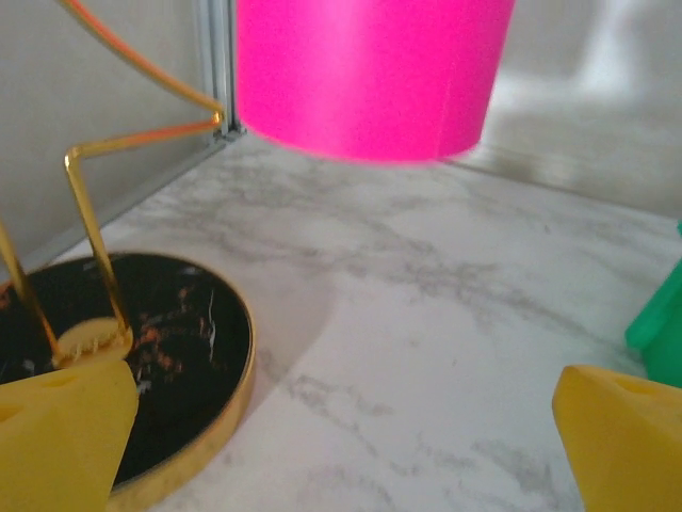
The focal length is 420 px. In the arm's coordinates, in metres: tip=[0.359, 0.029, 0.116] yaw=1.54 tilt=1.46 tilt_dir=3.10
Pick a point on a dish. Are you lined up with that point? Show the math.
Dish: pixel (193, 321)
Going straight down, the gripper lands: below the picture
Error right in the picture ~ -0.071 m
Error up in the picture ~ 0.097 m
Picture right, in the arm's axes = (cos(yaw), sin(yaw)) = (cos(1.54), sin(1.54)) = (0.031, 1.000)
Picture up, in the arm's axes = (-sin(yaw), cos(yaw)) = (-1.000, 0.031)
Move = error right * picture right + error up * picture up = -0.071 * (0.031, 1.000) + 0.097 * (-1.000, 0.031) = (-0.099, -0.068) m
Goal = tip + move = (0.359, 0.029) + (-0.099, -0.068) = (0.260, -0.039) m
Length of the move = sqrt((-0.099)**2 + (-0.068)**2) = 0.120 m
Lined up (within 0.02 m)? 0.120 >= 0.02, so no
